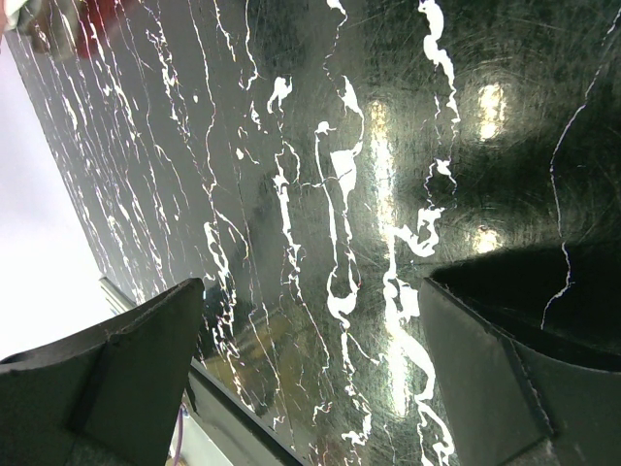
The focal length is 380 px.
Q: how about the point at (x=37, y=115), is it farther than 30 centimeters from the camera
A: yes
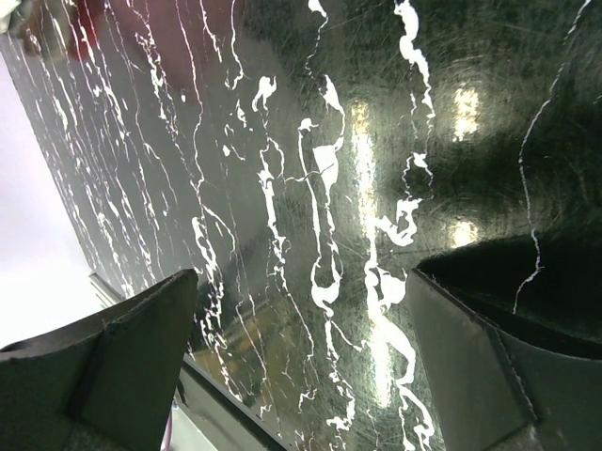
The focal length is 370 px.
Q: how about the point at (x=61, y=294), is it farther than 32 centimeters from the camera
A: yes
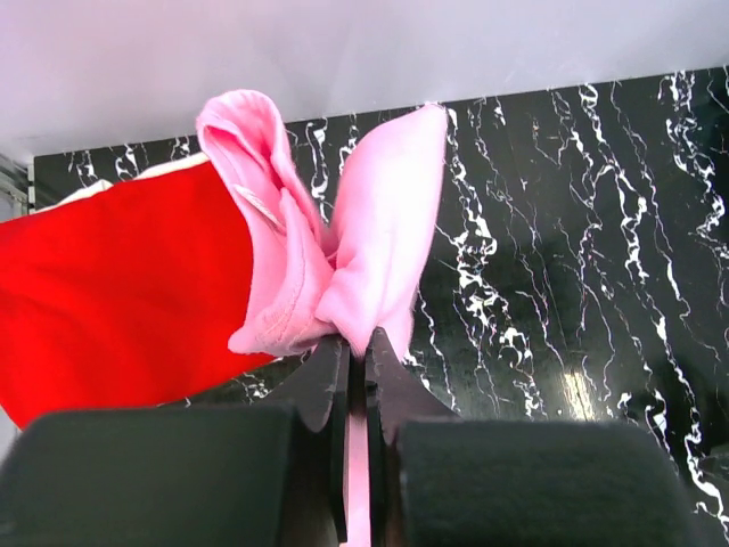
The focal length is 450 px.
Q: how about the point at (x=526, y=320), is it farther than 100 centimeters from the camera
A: no
